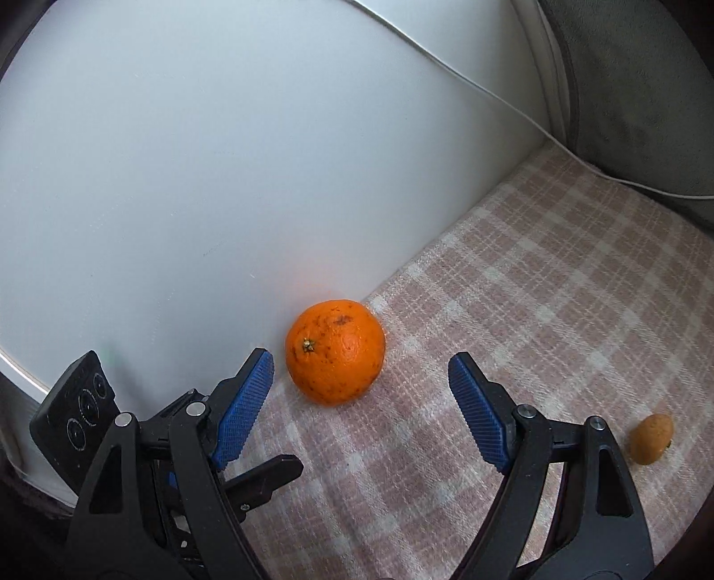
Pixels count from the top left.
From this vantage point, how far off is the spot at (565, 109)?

About 6.9 in.

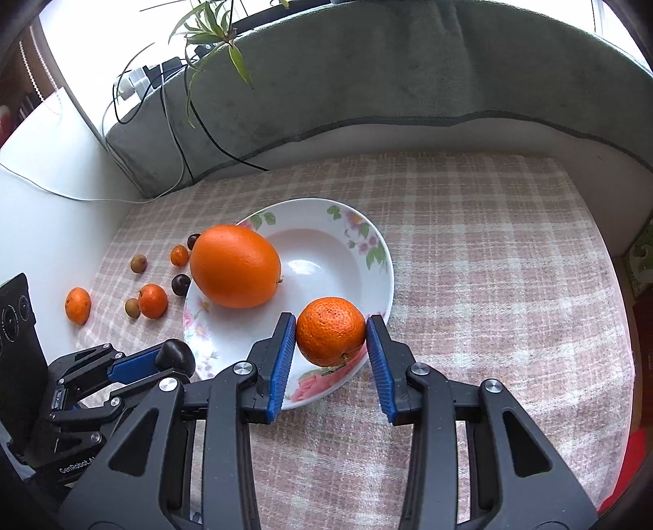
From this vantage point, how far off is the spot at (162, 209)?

About 15.8 in.

